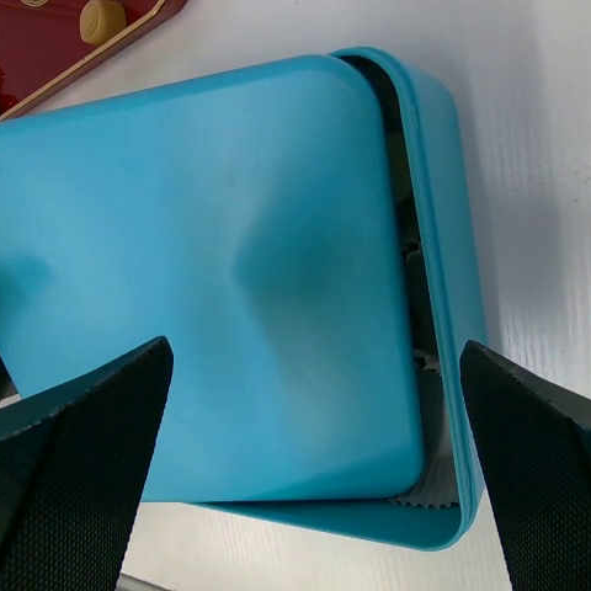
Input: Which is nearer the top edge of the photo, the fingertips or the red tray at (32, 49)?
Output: The red tray at (32, 49) is nearer the top of the photo than the fingertips.
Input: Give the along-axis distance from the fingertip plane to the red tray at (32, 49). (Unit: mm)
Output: Close to 231 mm.
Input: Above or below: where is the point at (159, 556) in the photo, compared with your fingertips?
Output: The point at (159, 556) appears below the fingertips in the photo.
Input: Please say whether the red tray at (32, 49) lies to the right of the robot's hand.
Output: no
